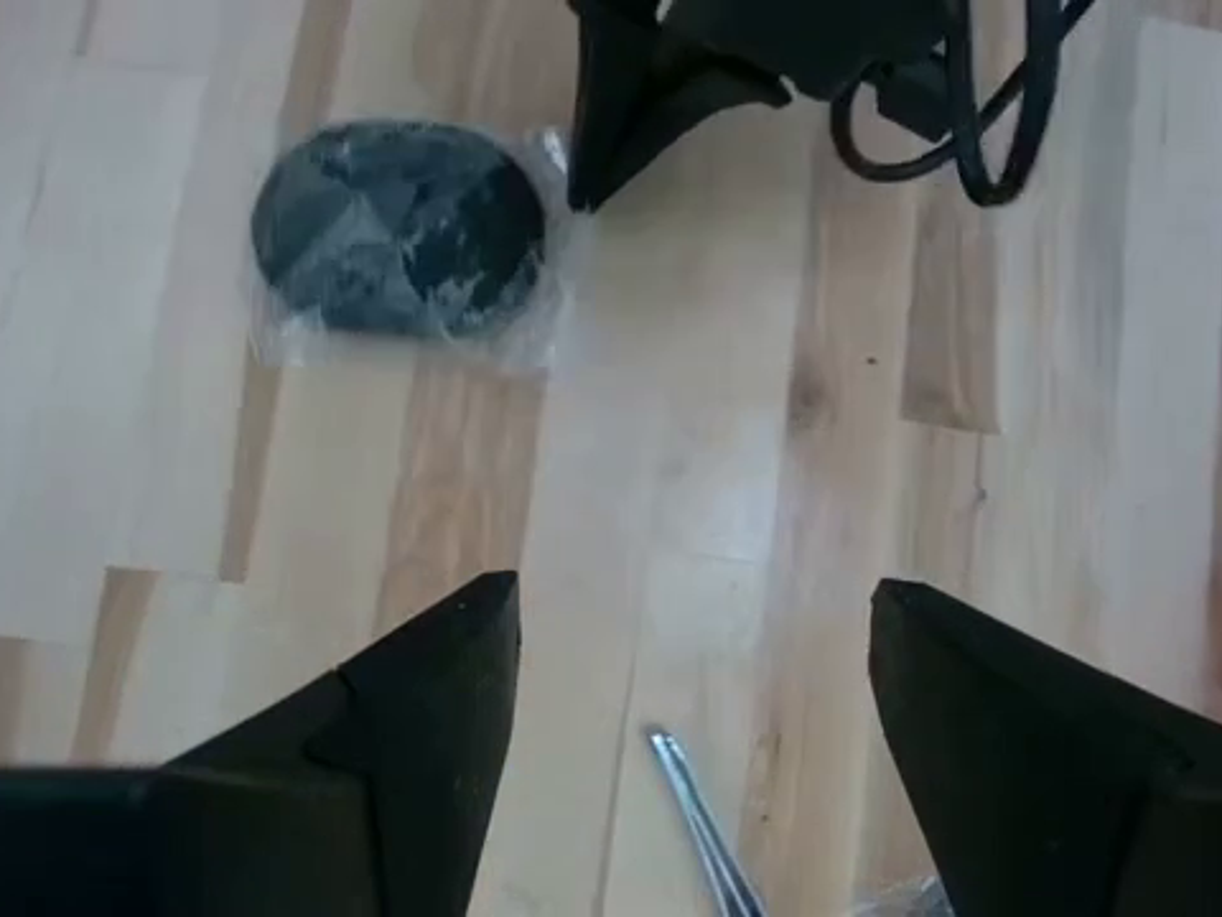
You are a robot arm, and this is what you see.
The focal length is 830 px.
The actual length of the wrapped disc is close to 0.112 metres.
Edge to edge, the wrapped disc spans 0.075 metres.
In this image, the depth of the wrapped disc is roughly 0.275 metres.
